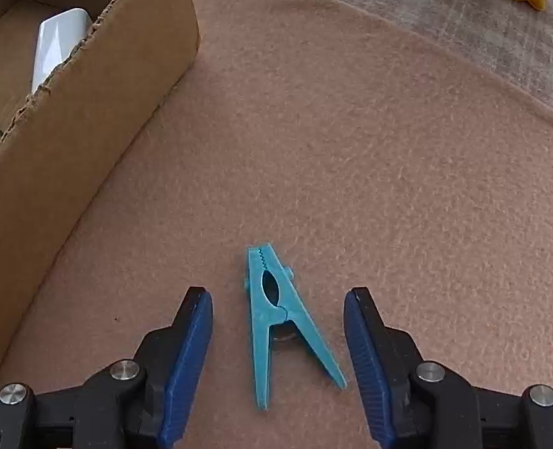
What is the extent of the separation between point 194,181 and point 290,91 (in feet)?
0.184

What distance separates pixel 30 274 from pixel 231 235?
0.256 feet

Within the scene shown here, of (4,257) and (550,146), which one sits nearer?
(4,257)

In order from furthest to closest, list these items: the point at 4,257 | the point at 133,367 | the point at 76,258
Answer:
the point at 76,258 → the point at 4,257 → the point at 133,367

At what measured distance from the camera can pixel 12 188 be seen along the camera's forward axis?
0.095 metres

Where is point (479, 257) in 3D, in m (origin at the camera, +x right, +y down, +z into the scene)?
(0.077, 0.014, 0.131)

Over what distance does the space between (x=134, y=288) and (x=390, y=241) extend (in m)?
0.094

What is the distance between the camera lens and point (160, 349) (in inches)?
3.44

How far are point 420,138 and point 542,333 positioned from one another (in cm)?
9.5

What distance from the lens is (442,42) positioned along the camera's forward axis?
0.164 m

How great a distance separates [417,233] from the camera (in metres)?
0.136

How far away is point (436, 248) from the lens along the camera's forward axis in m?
0.133

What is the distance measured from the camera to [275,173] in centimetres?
14.5

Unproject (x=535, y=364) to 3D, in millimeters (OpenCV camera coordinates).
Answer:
(98, 56, 115)

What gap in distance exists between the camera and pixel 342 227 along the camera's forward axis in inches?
5.45

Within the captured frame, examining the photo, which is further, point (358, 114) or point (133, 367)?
point (358, 114)

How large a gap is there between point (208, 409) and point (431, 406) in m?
0.077

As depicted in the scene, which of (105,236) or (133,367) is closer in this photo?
(133,367)

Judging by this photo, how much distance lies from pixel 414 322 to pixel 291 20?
0.479ft

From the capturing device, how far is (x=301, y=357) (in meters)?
0.122

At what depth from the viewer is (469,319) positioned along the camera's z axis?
123 millimetres

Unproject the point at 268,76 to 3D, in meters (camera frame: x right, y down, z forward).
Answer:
(-0.003, -0.064, 0.158)

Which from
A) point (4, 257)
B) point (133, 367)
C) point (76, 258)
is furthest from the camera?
point (76, 258)
